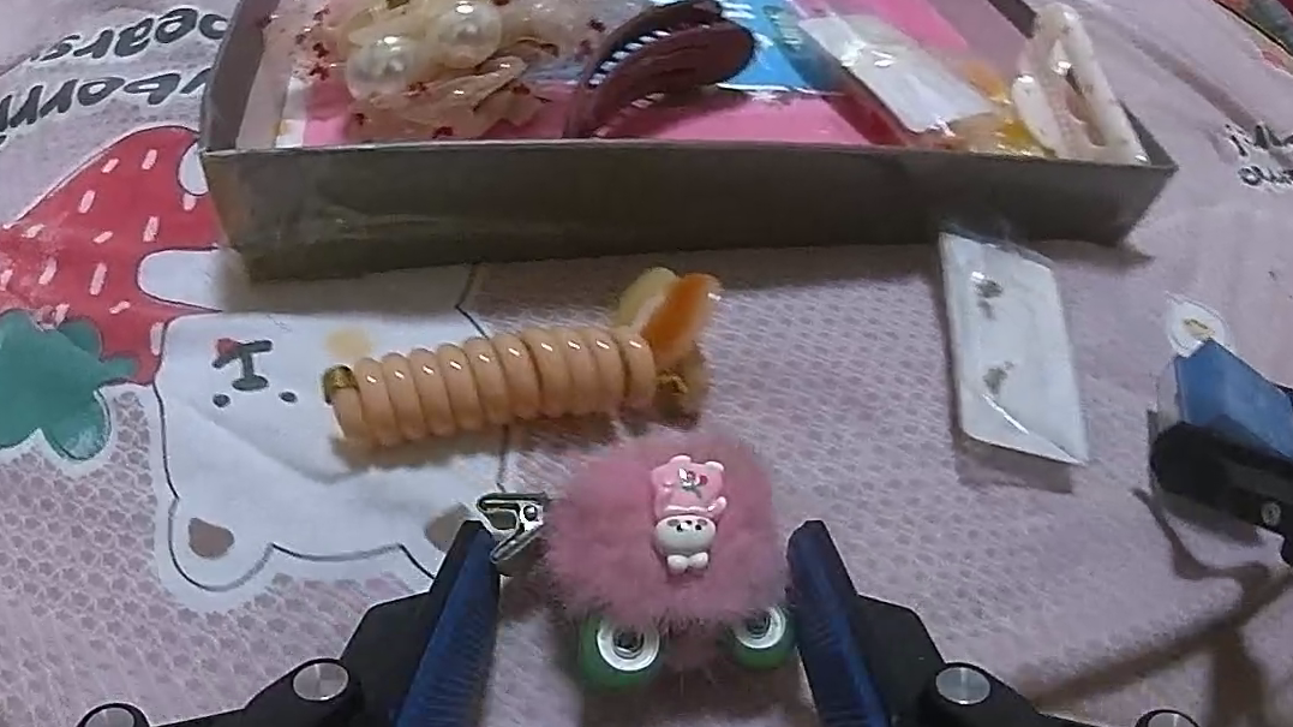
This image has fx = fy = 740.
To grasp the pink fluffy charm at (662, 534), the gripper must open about 3.5 cm.
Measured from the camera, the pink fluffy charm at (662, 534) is 10.3 cm away.
